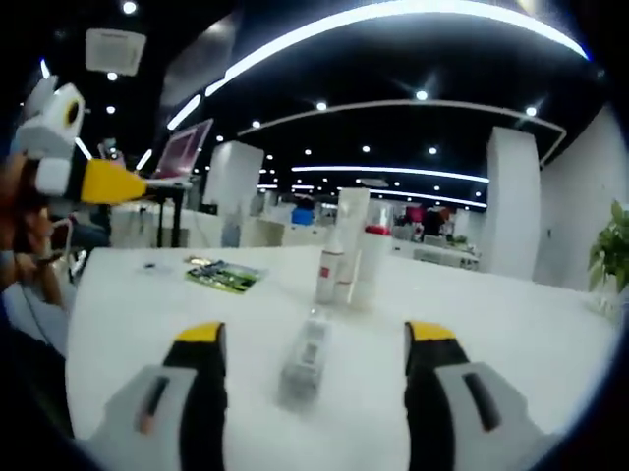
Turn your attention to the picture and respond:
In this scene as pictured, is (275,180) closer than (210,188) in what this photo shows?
No

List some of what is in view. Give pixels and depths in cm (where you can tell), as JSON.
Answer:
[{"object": "flat green-and-black sachet", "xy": [222, 275], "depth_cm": 34.6}, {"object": "white table", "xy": [511, 324]}, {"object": "white label", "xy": [307, 357], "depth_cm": 12.8}, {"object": "red cap", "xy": [376, 230], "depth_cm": 28.4}]

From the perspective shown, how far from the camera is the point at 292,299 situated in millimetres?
316

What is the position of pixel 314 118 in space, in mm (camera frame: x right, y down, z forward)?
(-17, -2173, 3422)

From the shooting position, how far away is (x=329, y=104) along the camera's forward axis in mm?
2805

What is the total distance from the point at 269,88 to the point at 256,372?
346.0 centimetres

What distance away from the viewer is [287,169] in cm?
522.4

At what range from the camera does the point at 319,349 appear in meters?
0.141

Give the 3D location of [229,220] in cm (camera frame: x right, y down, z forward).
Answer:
(-173.7, -28.1, 388.9)

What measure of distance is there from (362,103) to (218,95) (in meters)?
2.424

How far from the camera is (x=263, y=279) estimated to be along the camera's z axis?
392 millimetres

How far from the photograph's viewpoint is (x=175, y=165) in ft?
1.948

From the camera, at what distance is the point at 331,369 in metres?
0.157

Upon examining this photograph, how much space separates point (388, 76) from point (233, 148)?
367.4 centimetres

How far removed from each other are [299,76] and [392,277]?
2.859 m

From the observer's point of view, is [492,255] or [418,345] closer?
[418,345]

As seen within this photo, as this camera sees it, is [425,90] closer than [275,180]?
Yes

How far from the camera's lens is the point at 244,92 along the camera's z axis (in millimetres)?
2663
